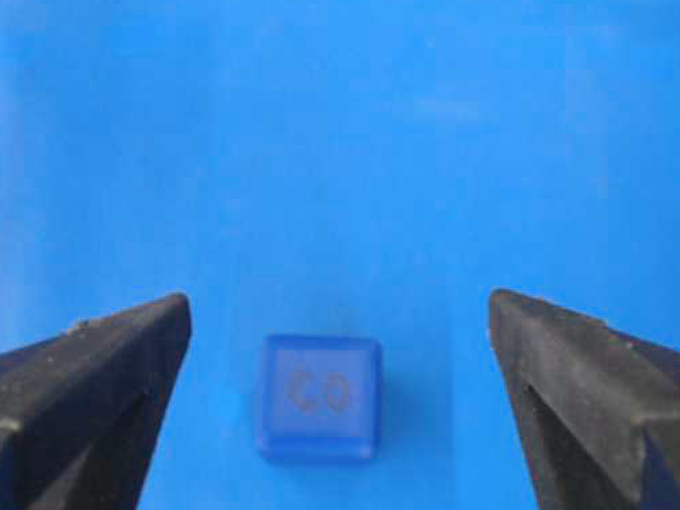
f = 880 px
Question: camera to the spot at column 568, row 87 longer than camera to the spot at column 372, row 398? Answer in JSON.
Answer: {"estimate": true}

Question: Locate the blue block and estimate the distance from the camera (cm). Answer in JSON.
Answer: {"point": [319, 397], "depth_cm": 28.0}

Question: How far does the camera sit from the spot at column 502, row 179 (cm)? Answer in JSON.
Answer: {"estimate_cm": 35.8}

